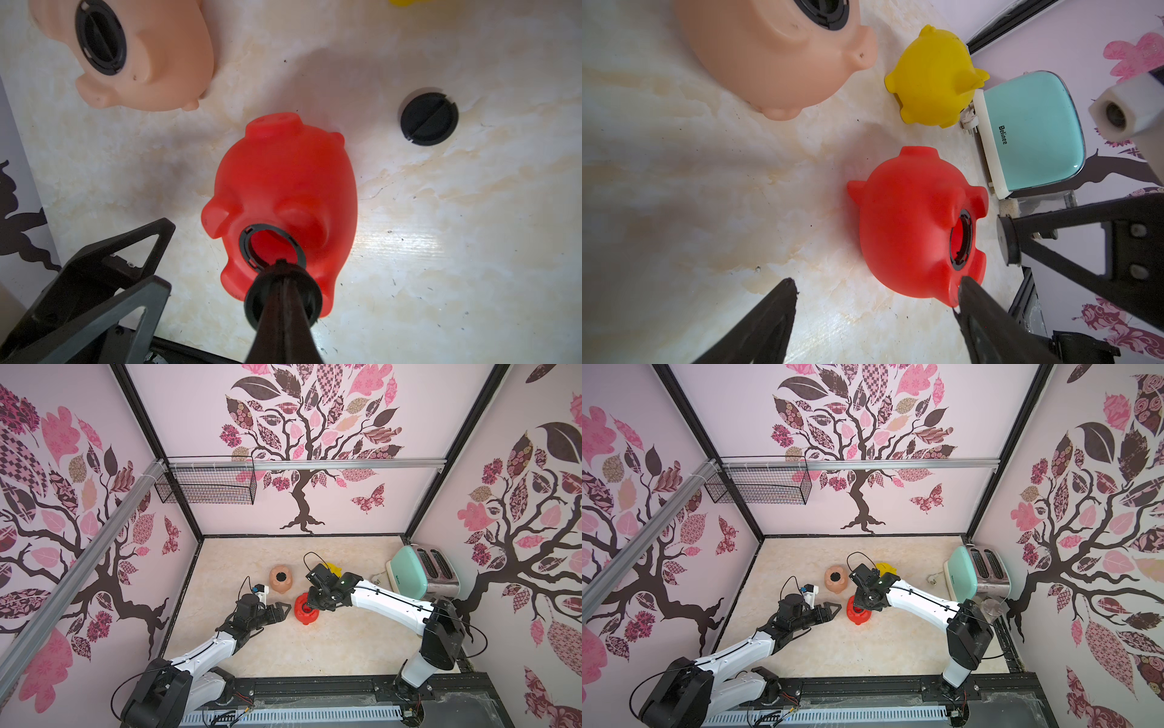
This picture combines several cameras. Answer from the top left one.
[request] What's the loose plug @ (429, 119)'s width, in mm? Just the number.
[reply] 38
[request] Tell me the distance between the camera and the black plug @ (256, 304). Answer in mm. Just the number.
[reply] 90
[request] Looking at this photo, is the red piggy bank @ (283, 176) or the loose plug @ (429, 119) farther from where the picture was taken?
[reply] loose plug
